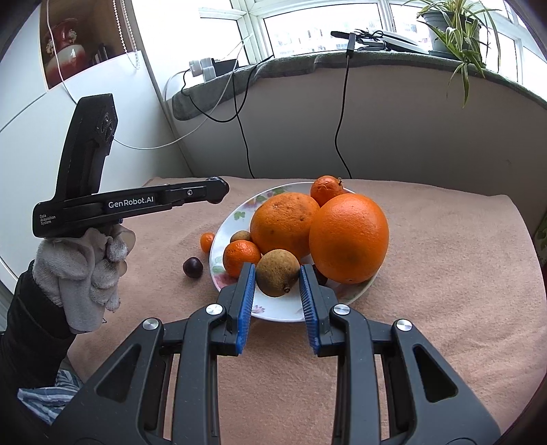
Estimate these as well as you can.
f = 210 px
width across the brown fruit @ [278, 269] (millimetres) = 24
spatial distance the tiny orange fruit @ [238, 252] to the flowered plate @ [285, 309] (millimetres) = 65
